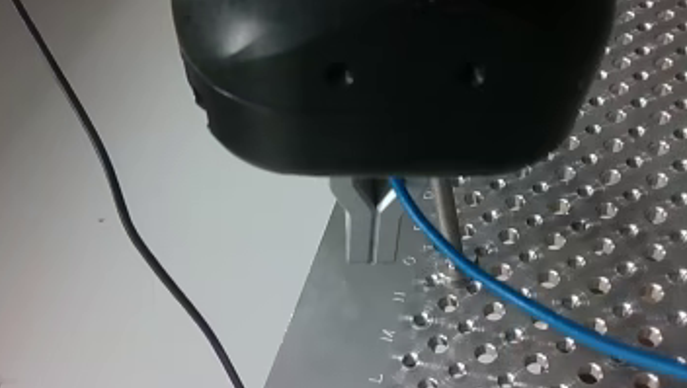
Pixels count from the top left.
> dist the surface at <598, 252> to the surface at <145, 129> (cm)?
That's roughly 143.8 centimeters.
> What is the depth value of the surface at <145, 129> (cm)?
Roughly 154.6 centimeters from the viewpoint.
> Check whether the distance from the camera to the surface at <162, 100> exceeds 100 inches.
No
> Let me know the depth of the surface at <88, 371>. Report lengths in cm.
That's 107.3 centimeters.
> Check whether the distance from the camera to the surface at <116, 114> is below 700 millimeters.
No
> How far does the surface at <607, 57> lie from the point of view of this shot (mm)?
It's roughly 337 millimeters from the lens.
